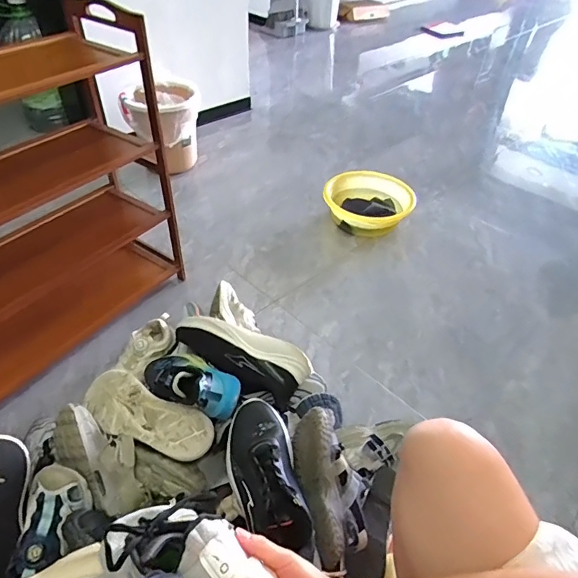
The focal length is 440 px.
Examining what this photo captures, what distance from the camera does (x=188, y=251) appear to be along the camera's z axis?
1.316 meters

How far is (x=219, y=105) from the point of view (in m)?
2.098

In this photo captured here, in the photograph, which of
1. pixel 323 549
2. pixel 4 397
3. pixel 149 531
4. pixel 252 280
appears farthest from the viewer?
pixel 252 280

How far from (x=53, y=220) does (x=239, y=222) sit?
586mm

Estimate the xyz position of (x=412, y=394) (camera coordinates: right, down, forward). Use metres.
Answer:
(0.279, 0.238, 0.997)

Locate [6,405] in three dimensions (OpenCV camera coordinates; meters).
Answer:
(-0.617, 0.254, 0.966)

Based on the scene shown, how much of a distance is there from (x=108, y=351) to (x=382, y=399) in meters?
0.686

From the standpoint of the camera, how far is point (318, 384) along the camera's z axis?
927 millimetres

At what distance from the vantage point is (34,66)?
81.5 centimetres

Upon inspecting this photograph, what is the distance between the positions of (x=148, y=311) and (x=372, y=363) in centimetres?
62.1

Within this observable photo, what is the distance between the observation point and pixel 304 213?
148.4 centimetres

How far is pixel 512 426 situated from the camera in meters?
0.946

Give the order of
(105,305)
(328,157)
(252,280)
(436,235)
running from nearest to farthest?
1. (105,305)
2. (252,280)
3. (436,235)
4. (328,157)

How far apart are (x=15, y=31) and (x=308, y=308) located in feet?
4.870

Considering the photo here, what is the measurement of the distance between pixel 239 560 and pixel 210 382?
1.416 ft

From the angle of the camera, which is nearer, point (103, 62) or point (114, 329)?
point (103, 62)

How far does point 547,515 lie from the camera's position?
0.818 meters

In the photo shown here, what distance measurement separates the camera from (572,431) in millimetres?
936

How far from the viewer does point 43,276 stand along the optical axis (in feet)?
3.422

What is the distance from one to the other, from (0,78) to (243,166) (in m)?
0.956

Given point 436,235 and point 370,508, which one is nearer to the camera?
point 370,508

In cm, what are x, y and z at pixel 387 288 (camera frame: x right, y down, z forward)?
(27.8, -0.1, 124.6)

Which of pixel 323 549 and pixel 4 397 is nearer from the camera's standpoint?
pixel 323 549
